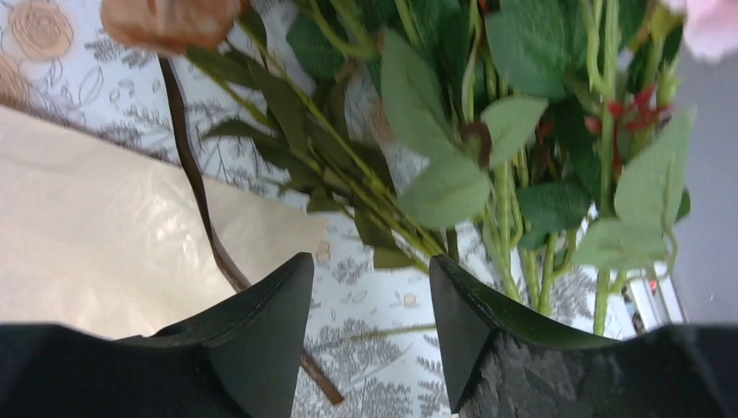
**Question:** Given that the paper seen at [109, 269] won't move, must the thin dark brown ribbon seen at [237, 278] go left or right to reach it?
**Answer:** left

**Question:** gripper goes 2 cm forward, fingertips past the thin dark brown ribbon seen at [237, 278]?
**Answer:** no

